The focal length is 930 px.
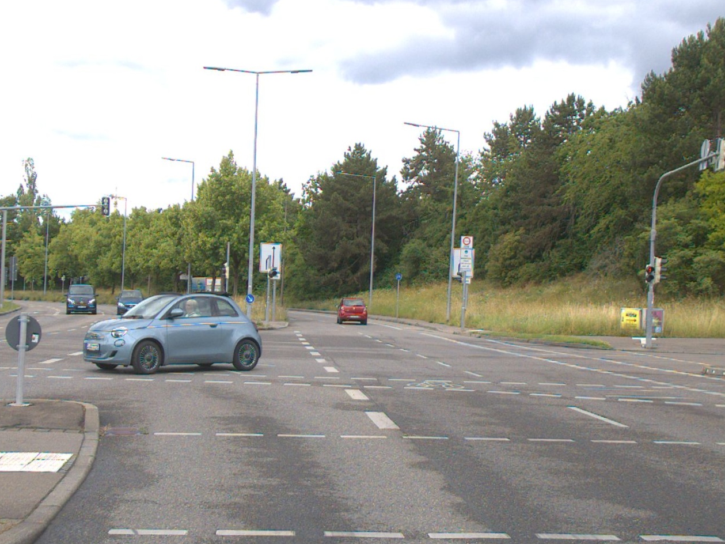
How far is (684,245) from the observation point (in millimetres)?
52202

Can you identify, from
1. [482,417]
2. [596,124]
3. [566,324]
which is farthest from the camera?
[596,124]

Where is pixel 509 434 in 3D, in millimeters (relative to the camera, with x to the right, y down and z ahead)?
(1653, 1753, 10624)

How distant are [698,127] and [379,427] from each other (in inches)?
1932

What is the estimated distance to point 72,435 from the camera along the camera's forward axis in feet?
31.0

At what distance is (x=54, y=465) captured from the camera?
7.74 m

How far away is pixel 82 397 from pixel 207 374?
4.83 meters

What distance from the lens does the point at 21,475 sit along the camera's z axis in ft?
24.1

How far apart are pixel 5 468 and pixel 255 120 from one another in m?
36.1

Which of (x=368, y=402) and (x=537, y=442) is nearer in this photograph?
(x=537, y=442)

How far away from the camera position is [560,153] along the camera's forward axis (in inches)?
2495

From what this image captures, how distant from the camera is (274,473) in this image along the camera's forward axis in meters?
7.93

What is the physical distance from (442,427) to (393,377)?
7.14 metres

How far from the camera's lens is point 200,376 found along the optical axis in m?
17.0

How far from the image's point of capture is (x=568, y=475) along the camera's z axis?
8228mm

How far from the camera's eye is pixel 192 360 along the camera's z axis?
706 inches

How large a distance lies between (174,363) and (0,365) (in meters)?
4.00

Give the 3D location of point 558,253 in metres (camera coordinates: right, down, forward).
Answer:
(14.13, -1.22, 68.46)

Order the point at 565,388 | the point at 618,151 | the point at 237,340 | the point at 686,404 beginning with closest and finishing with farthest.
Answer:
the point at 686,404 < the point at 565,388 < the point at 237,340 < the point at 618,151

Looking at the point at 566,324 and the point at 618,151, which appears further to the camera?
the point at 618,151

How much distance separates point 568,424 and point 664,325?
94.8ft

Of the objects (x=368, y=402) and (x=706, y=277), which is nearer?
(x=368, y=402)

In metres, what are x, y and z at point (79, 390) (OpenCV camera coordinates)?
(-4.31, 1.71, 13.85)
